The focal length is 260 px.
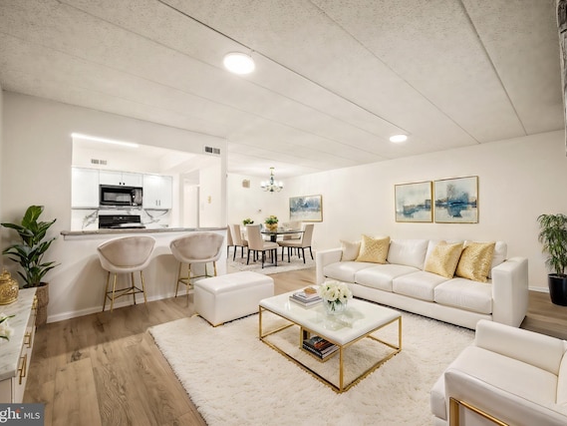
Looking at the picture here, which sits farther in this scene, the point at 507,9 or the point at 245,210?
the point at 245,210

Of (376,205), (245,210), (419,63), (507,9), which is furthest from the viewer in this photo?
(245,210)

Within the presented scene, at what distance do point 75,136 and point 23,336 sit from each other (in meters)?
2.57

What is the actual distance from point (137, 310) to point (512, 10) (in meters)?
4.59

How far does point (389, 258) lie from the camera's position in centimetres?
405

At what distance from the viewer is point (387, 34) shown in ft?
5.94

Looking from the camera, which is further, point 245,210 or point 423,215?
point 245,210

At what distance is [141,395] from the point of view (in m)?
1.83

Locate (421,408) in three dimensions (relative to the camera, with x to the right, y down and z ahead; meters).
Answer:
(0.88, 1.24, 1.61)

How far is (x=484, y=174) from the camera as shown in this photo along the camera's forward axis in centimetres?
447

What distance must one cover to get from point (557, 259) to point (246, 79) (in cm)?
474

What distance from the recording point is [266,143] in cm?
476

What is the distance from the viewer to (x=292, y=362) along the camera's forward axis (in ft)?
7.02

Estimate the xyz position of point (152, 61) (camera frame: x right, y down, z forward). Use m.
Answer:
(-1.10, -1.28, 2.23)

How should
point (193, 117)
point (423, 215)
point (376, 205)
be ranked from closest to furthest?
point (193, 117) < point (423, 215) < point (376, 205)

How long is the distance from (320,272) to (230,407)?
262 cm

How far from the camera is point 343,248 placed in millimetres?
4320

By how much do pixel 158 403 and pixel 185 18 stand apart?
8.36ft

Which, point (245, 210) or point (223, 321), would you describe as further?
point (245, 210)

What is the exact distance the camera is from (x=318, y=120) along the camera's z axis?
11.6ft

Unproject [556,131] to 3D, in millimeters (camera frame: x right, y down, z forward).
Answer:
(4174, -1248, 3772)

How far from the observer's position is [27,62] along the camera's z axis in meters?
2.31

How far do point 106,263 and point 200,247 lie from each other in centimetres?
111
